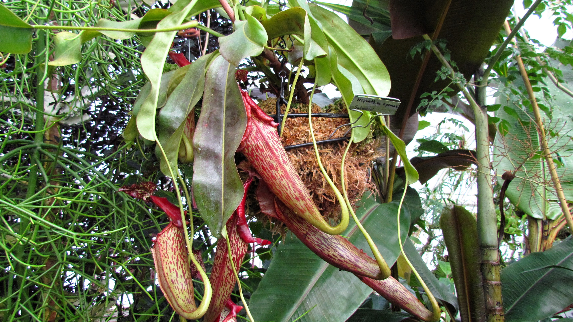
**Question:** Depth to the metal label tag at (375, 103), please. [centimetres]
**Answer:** It's roughly 59.4 cm from the lens.

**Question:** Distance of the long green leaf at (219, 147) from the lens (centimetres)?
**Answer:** 56.1 cm.

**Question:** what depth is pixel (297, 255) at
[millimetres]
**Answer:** It's roughly 866 mm from the lens.

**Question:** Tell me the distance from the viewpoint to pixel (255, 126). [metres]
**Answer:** It's about 0.583 m away.

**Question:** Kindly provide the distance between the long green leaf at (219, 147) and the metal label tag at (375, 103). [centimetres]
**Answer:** Straight line: 24.8 cm.

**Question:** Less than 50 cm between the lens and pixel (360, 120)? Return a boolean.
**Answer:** false

